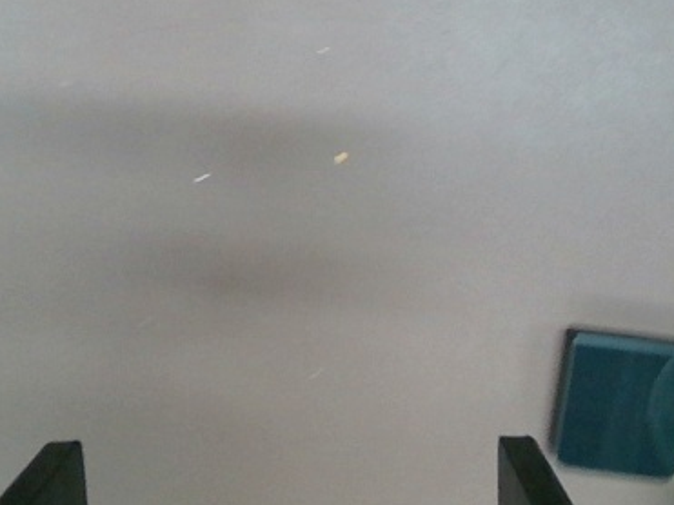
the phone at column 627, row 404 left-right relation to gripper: right
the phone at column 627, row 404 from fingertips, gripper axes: 180 mm to the right, 88 mm down, 230 mm forward
